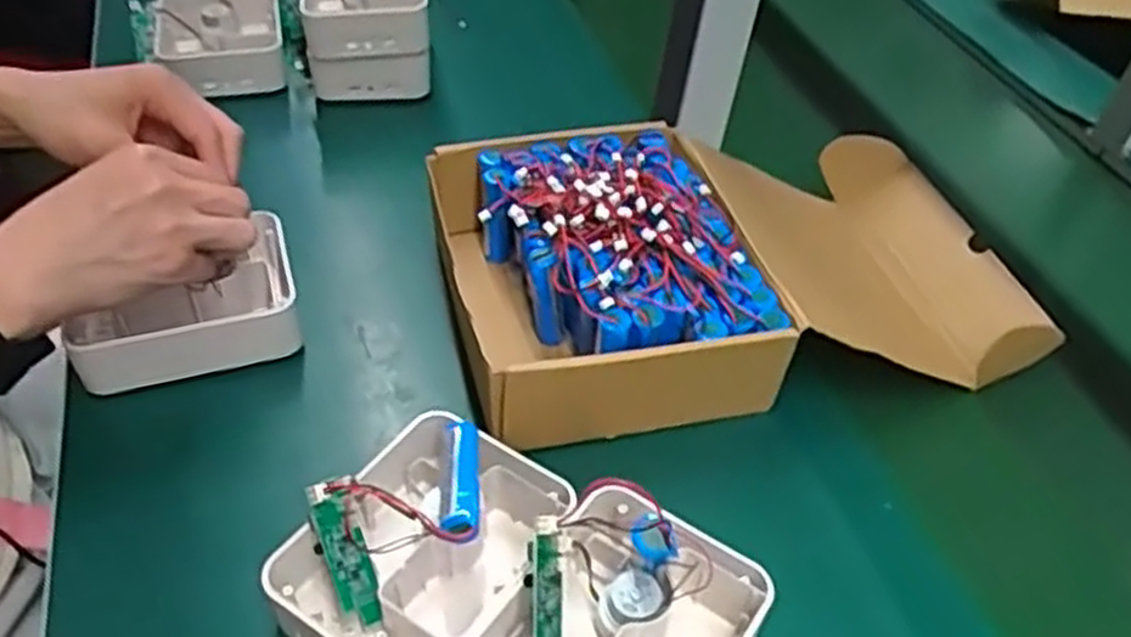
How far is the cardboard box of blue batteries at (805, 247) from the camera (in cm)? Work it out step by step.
Endpoints: (472, 379), (1039, 302)
Real size ~ 37.5 cm
Size in the image = sqrt((1039 - 472)**2 + (379 - 302)**2) = 572 px
Focal length ~ 940 px
Distance from the camera = focal length * real size / size in the image = 940 * 37.5 / 572 = 61.6 cm
